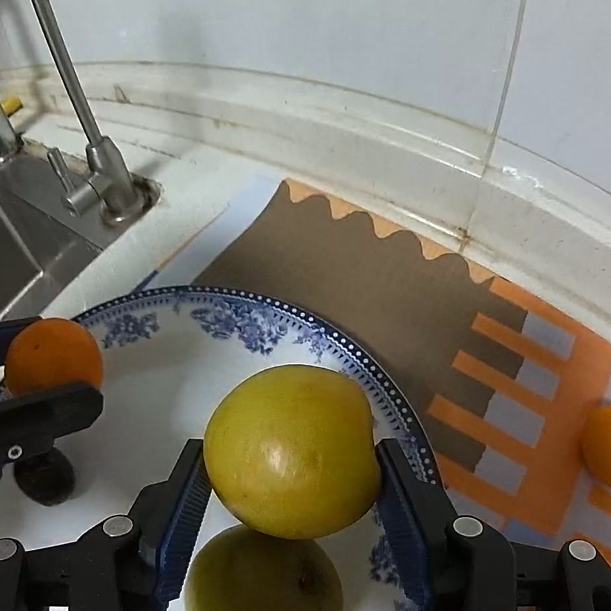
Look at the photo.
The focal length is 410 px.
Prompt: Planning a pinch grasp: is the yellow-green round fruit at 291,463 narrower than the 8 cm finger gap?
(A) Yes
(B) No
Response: A

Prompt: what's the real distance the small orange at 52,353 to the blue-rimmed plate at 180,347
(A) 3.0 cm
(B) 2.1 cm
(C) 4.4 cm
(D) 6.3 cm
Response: D

